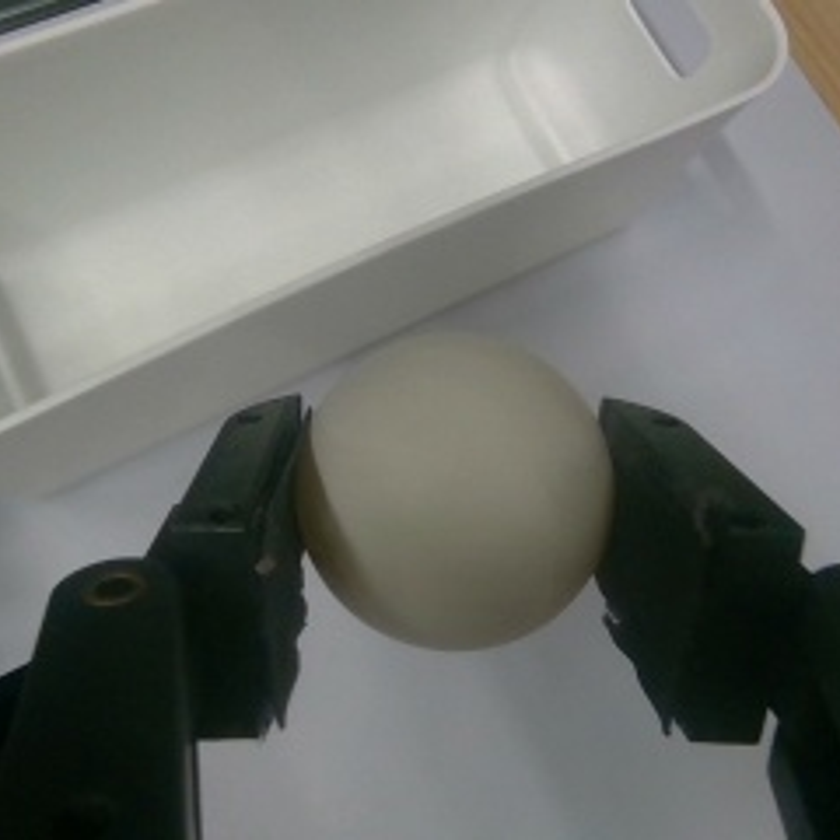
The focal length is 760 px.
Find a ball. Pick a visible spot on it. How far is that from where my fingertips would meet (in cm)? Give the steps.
Where the fingertips would meet: pixel (433, 463), depth ≈ 11.2 cm
Ball: pixel (453, 463), depth ≈ 8.9 cm
Ahead = object depth - fingertip depth = 8.9 - 11.2 = -2.3 cm
Right of the fingertips ≈ 0.0 cm
Down from the fingertips ≈ -0.1 cm
Total distance = sqrt(ahead^2 + right^2 + down^2) = sqrt((-2.3)^2 + 0.0^2 + (-0.1)^2) = 2.3 cm
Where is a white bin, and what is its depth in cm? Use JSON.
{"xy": [145, 204], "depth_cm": 28.8}
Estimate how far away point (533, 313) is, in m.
0.296
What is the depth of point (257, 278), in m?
0.288
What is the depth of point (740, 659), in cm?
7.4
